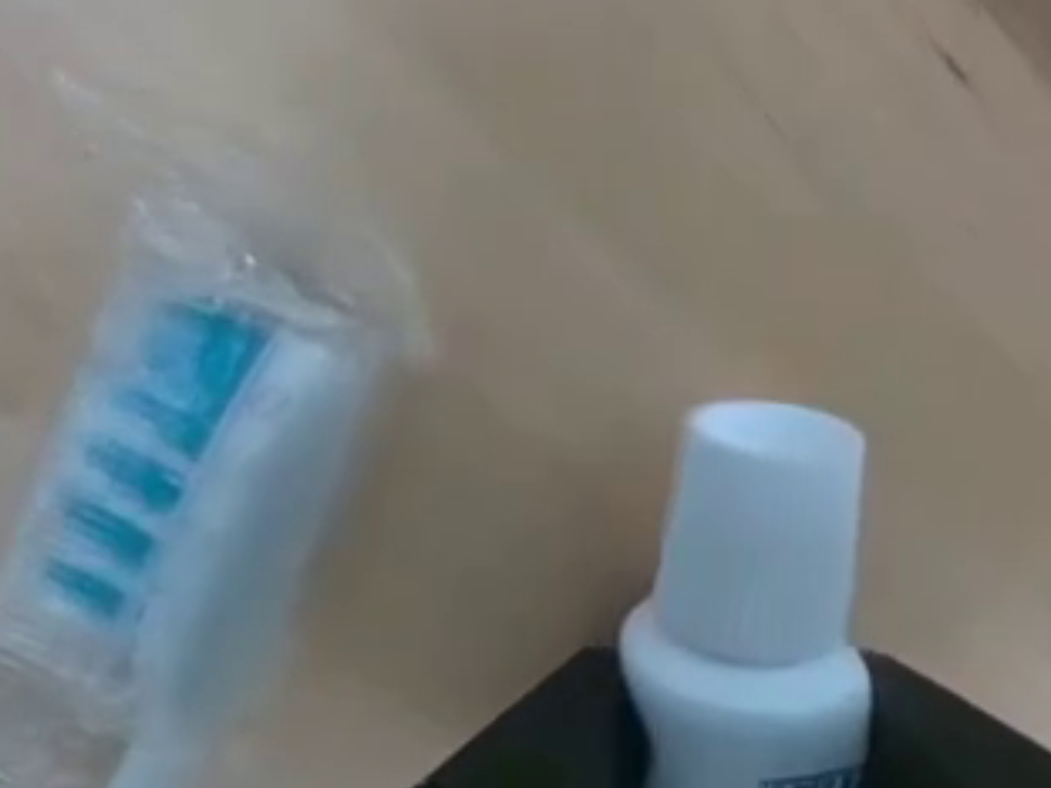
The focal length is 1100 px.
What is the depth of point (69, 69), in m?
0.087
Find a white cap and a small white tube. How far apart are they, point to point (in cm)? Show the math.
White cap: pixel (759, 567), depth ≈ 8.9 cm
Small white tube: pixel (749, 685), depth ≈ 9.0 cm
Difference in the image plane ≈ 1.0 cm
Depth difference = 9.0 − 8.9 = 0.1 cm
Straight-line distance = √(difference in the image plane² + depth difference²) = √(1.0² + 0.1²) = 1.0 cm
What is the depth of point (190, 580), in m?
0.085
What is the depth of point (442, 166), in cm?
9.4
